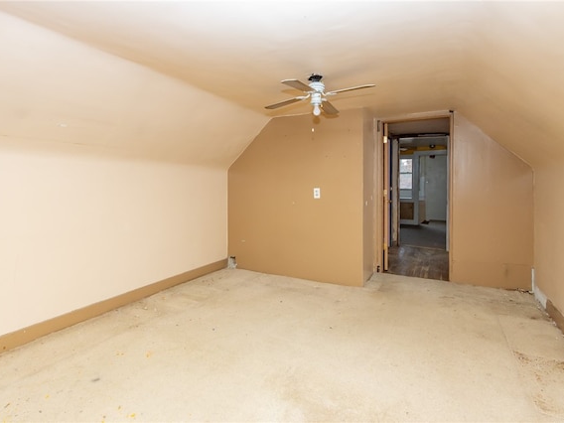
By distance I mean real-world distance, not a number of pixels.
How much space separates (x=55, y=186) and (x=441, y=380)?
351 centimetres

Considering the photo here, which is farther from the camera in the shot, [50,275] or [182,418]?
[50,275]

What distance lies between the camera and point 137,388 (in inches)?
82.4

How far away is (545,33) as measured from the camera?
58.6 inches

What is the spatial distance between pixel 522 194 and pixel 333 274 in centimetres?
256

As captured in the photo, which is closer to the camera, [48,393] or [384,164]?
[48,393]

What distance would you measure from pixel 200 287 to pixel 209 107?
88.8 inches

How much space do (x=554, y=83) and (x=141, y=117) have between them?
327 centimetres

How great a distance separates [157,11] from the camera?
6.01 feet

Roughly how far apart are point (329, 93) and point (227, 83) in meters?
1.04

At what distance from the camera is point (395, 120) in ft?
14.8

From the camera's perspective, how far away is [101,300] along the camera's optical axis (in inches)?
131

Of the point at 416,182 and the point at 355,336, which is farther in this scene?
the point at 416,182

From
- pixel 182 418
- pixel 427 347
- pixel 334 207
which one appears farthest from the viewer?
pixel 334 207

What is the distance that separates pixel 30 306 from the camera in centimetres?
275

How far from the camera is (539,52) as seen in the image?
65.4 inches

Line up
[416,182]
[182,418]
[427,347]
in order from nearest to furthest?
[182,418] → [427,347] → [416,182]

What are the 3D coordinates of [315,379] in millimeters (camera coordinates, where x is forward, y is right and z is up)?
(2145, 230, -1151)

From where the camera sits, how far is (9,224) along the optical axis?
2.62 m

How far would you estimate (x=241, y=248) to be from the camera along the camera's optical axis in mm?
5003

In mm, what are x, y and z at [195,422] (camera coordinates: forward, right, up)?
(1787, -485, -1186)

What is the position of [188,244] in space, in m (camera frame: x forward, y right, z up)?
(4.43, -1.30, -0.46)

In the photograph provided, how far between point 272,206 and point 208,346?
241 cm
